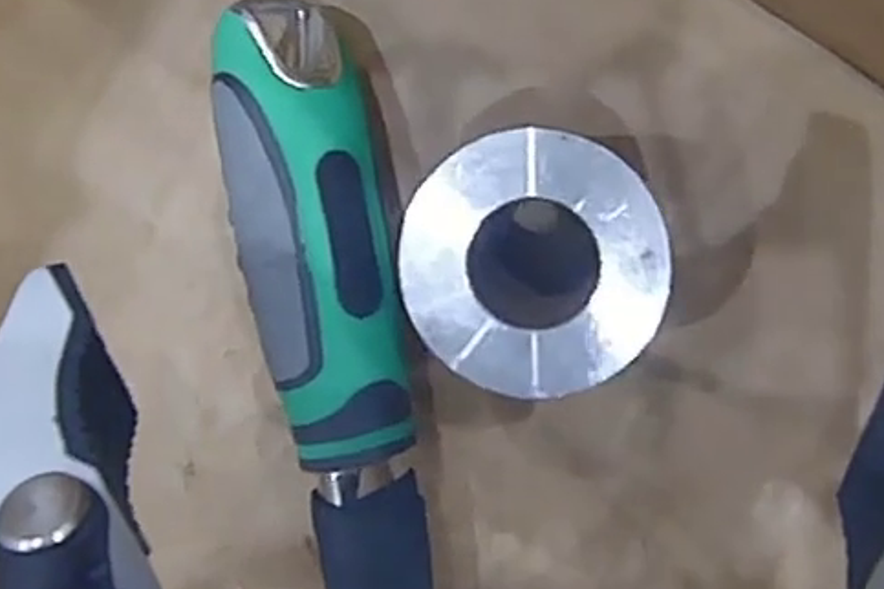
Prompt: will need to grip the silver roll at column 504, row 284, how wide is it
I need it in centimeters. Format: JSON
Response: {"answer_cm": 3.9}

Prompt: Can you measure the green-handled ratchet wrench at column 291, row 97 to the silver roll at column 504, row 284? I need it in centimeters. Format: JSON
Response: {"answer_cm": 5.0}

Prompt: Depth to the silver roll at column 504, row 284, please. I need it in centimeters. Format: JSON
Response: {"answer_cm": 13.5}

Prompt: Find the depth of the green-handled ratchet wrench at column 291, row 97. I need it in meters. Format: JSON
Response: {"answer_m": 0.151}

